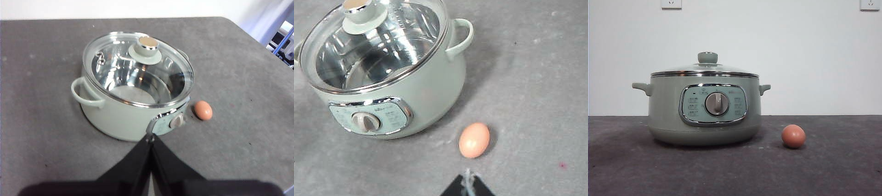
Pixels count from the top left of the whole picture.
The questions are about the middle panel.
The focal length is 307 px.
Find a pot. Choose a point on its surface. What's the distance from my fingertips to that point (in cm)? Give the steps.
Where the fingertips would meet: at (469, 181), depth ~ 13.4 cm
Pot: at (404, 88), depth ~ 42.2 cm
Ahead = object depth - fingertip depth = 42.2 - 13.4 = 28.8 cm
Right of the fingertips ~ -9.0 cm
Down from the fingertips ~ -7.1 cm
Straight-line distance = sqrt(ahead**2 + right**2 + down**2) = sqrt(28.8**2 + (-9.0)**2 + (-7.1)**2) = 31.0 cm
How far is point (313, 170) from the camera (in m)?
0.519
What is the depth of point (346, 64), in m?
0.531
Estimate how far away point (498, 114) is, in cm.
50.9
